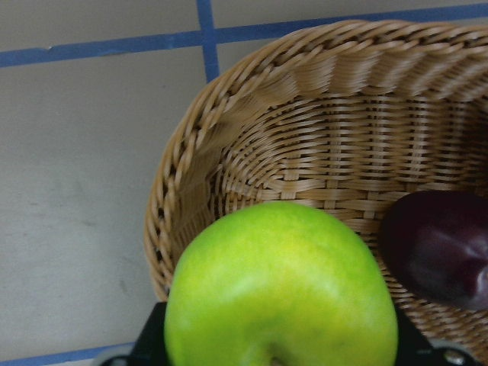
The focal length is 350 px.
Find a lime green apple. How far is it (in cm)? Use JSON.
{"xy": [278, 285], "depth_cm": 10.1}
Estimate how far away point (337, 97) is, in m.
0.259
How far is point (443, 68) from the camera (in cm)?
22.5
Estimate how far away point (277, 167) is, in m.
0.267
